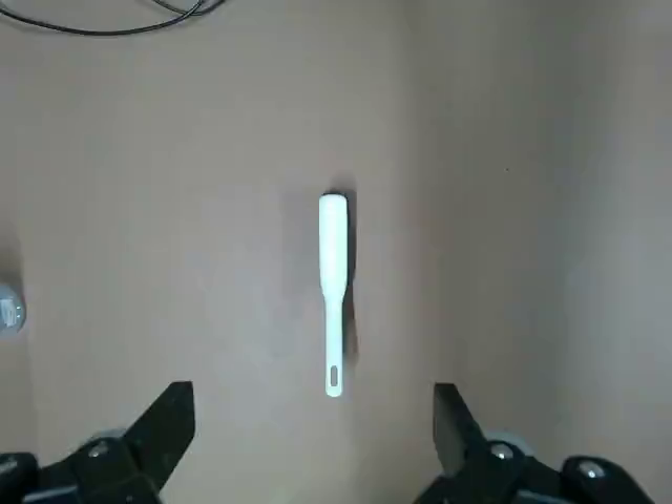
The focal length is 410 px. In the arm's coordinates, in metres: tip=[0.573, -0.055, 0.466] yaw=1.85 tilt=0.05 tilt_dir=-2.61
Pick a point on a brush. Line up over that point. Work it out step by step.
Brush: at (333, 289)
Where the gripper would land: (340, 271)
Offset right in the image ≈ -0.010 m
Offset up in the image ≈ -0.024 m
Image right, in the arm's axes = (cos(yaw), sin(yaw)) = (cos(1.85), sin(1.85)) = (-0.276, 0.961)
Image up, in the arm's axes = (-sin(yaw), cos(yaw)) = (-0.961, -0.276)
Move = offset right × image right + offset up × image up = -0.010 × (-0.276, 0.961) + (-0.024) × (-0.961, -0.276) = (0.026, -0.003) m
Goal = tip + move = (0.573, -0.055) + (0.026, -0.003) = (0.599, -0.058) m
Length of the move = √(0.026² + (-0.003)²) = 0.026 m
Already lined up (within 0.02 m)? 0.026 ≥ 0.02, so no
